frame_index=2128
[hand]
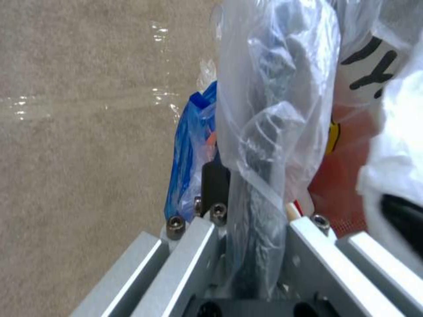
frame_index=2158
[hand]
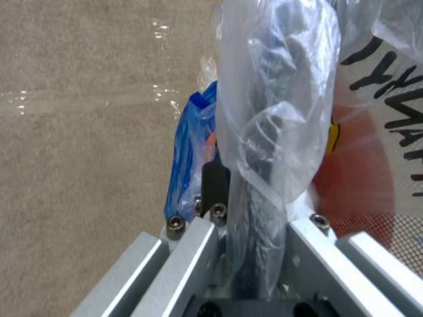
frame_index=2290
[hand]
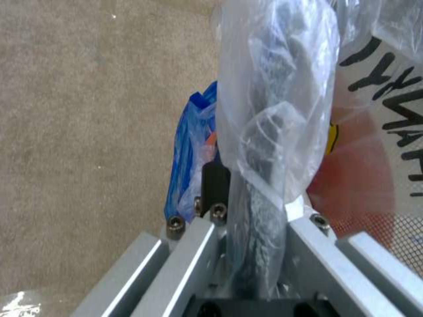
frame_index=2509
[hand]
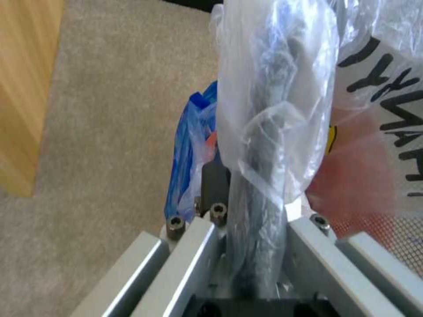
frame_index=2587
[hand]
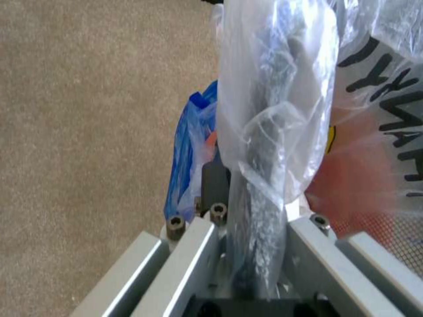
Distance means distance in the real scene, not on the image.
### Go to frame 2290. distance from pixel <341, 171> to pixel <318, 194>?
About 4 centimeters, straight-line.

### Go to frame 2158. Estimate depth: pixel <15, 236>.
Somewhere near 35 centimeters.

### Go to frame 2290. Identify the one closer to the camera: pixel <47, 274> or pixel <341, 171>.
The closer one is pixel <341, 171>.

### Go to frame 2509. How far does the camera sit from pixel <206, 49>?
I'd say 64 centimeters.

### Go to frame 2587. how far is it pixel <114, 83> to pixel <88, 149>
15 centimeters

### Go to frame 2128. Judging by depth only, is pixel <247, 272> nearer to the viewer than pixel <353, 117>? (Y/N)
Y

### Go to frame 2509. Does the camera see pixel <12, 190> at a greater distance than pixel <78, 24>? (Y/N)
N

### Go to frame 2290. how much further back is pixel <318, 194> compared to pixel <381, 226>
It's 5 centimeters deeper.

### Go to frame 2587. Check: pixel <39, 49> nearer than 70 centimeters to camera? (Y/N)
Y

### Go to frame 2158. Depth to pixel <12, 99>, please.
42 centimeters from the camera.

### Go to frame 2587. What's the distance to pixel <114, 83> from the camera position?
54 centimeters, roughly.

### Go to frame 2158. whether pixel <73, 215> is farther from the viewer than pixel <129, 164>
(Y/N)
N

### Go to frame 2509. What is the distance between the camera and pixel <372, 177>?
Maybe 23 centimeters.

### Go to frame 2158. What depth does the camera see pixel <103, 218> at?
About 41 centimeters from the camera.

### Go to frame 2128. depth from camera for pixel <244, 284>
Around 9 centimeters.

